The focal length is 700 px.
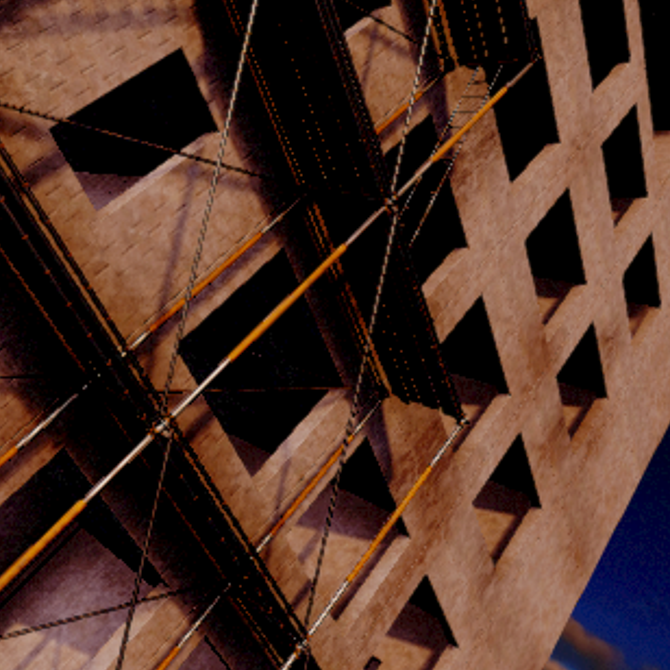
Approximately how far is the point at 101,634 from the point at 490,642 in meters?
8.88

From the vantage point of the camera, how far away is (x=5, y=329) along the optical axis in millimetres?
7125

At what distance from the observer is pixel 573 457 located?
1917 centimetres

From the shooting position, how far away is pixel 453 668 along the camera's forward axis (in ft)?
53.6

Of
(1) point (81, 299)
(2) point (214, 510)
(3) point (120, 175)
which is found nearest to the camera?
(1) point (81, 299)

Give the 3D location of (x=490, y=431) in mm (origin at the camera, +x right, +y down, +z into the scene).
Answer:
(3247, 1969, 15570)

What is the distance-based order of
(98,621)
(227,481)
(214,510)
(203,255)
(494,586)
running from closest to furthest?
(214,510)
(203,255)
(227,481)
(98,621)
(494,586)

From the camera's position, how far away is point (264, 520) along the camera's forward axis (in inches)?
425

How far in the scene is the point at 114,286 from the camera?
7979mm

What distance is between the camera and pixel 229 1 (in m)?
8.01

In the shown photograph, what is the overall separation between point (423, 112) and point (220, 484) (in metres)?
6.86

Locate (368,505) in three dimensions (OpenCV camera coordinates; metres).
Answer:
(0.64, 3.54, 15.42)

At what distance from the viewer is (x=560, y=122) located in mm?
15303

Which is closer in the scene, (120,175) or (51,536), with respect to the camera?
(51,536)

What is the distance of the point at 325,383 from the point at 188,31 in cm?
700

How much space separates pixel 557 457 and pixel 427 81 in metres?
10.7

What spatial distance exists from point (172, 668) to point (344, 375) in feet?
16.0

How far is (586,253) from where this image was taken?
1751cm

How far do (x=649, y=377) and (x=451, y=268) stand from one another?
1197 centimetres

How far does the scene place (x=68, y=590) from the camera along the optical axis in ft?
53.1

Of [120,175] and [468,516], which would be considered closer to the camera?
[120,175]

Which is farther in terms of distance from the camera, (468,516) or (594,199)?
(594,199)

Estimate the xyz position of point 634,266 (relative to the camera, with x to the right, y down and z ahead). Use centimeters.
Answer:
(911, -225, 2231)
